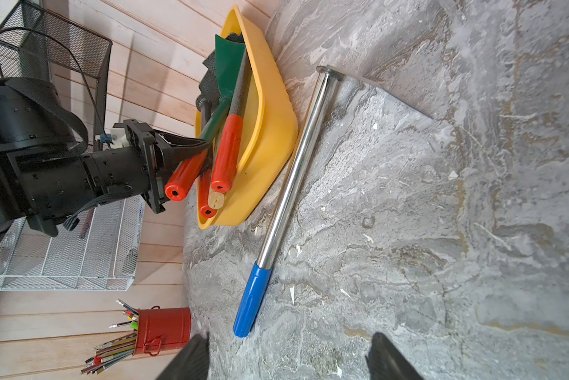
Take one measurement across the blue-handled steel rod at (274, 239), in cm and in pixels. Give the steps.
Actual size ≈ 35.5 cm
Opposite edges: (243, 337), (331, 68)
Size in pixels = sqrt((331 - 243)^2 + (337 - 68)^2) = 283 px
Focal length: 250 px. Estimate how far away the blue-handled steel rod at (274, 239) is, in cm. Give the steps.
Distance from the camera = focal length * actual size / size in pixels = 250 * 35.5 / 283 = 31.4 cm
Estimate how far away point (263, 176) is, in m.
0.353
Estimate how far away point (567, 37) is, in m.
0.141
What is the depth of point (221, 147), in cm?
33.1
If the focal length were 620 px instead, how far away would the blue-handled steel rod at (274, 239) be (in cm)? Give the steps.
Distance from the camera = focal length * actual size / size in pixels = 620 * 35.5 / 283 = 77.8 cm
